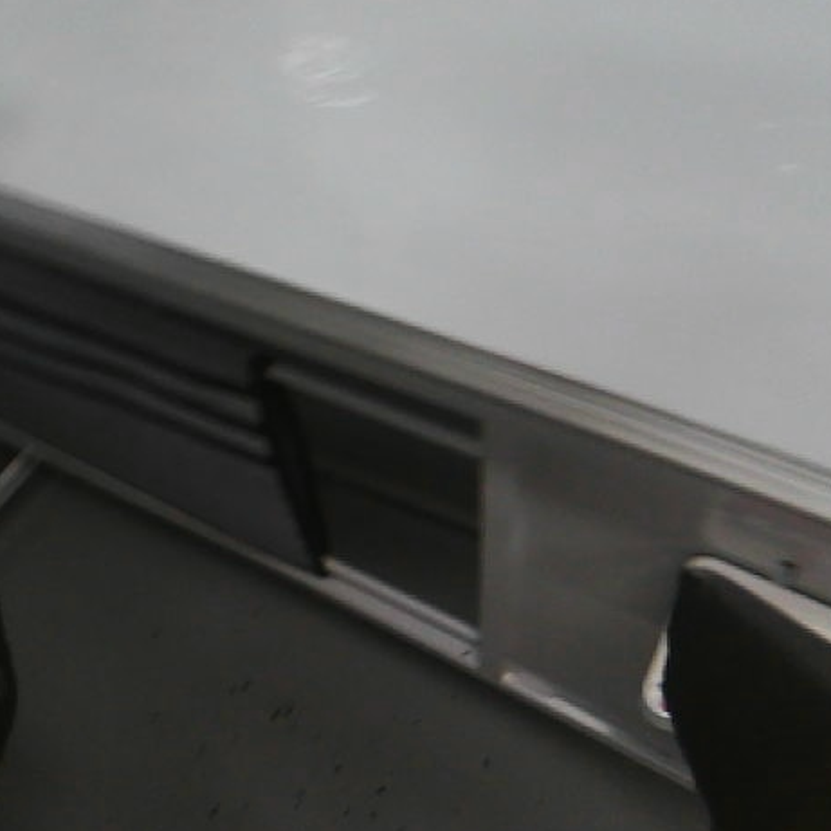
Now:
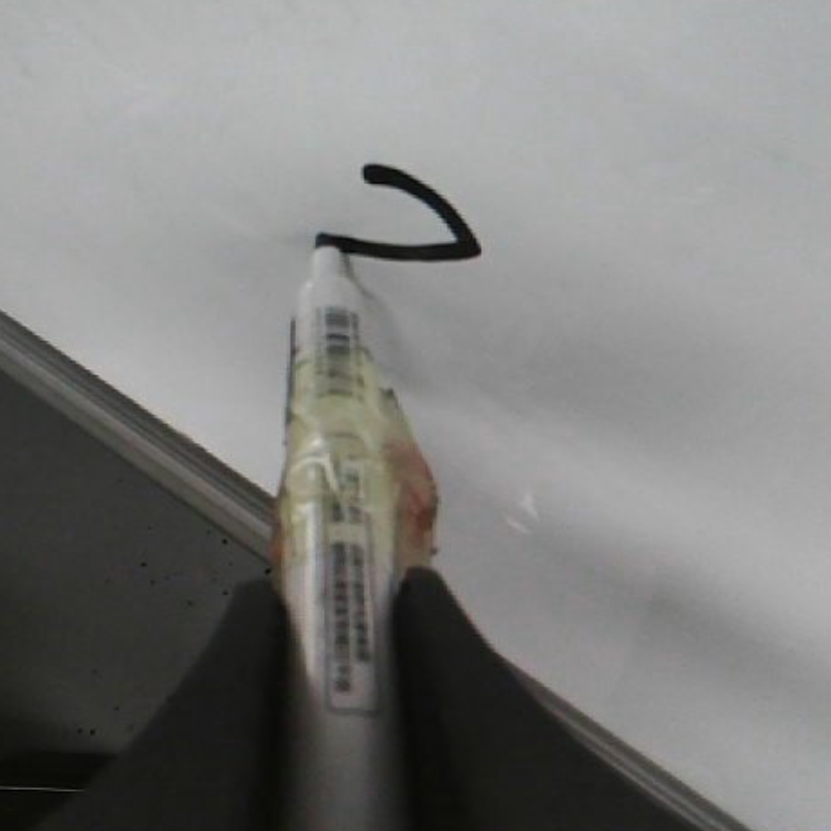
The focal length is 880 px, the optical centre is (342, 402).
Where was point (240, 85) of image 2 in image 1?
[277, 28]
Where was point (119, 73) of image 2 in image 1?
[219, 42]
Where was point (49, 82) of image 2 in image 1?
[182, 58]
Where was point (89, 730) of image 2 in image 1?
out of view
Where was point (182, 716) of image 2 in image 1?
on the gripper
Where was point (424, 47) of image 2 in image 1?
out of view
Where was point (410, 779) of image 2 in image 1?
on the gripper
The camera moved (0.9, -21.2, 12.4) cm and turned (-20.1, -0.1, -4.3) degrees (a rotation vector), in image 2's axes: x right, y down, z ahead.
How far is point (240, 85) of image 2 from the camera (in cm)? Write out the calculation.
Same point in image 1: (277, 28)
Lens distortion: small
Without the rotation = (277, 28) rotated by (20.1, 0.1, 4.3) degrees = (311, -427)
Disparity in y = -427 − 85 = -512 px
Pixels from centre = -427 − 402 = -829 px
Depth = (focal length × move down − pixels from centre × move ahead) ÷ disparity = (880 × (-21.2) − (-829) × 12.4) ÷ (-512) = (-18656 − (-10279.6)) ÷ (-512) = -8376.4 ÷ (-512) = 16.4 cm
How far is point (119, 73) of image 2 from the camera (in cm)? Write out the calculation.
Same point in image 1: (219, 42)
Lens distortion: small
Without the rotation = (219, 42) rotated by (20.1, 0.1, 4.3) degrees = (237, -411)
Disparity in y = -411 − 73 = -484 px
Pixels from centre = -411 − 402 = -813 px
Depth = (focal length × move down − pixels from centre × move ahead) ÷ disparity = (880 × (-21.2) − (-813) × 12.4) ÷ (-484) = (-18656 − (-10081.2)) ÷ (-484) = -8574.8 ÷ (-484) = 17.7 cm
